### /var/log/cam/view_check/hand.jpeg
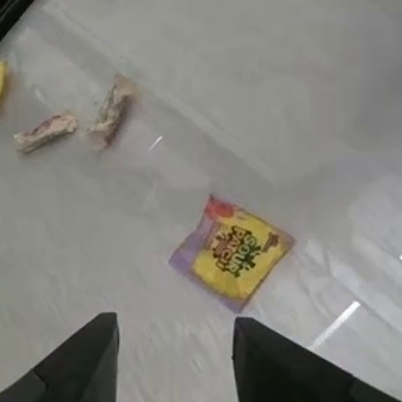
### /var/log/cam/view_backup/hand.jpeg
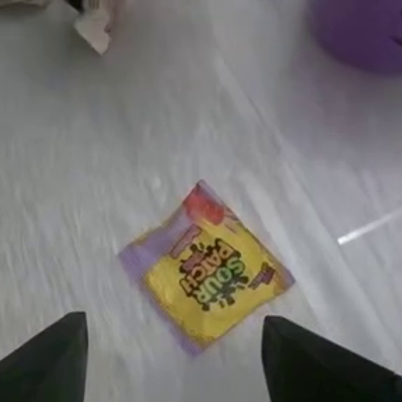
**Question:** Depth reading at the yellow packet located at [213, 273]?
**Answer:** 10.6 inches from the camera.

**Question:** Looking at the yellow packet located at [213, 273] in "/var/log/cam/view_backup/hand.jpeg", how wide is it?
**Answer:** Just about 2.9 inches.

